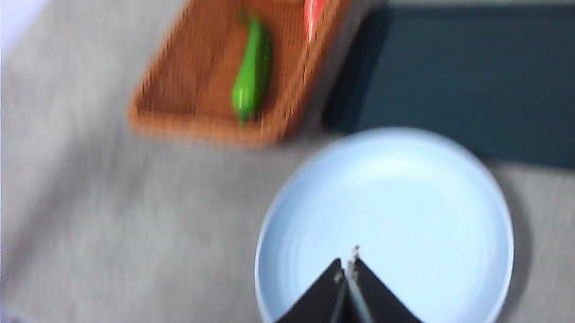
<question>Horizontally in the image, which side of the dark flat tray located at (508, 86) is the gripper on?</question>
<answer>left</answer>
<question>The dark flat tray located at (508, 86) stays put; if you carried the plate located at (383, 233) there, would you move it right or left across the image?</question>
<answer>right</answer>
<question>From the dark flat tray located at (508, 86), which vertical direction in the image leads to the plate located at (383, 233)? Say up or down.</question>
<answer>down</answer>
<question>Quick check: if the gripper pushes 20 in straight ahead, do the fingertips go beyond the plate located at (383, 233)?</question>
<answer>yes</answer>
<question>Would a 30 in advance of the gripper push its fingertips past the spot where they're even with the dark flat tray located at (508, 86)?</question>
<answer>yes</answer>
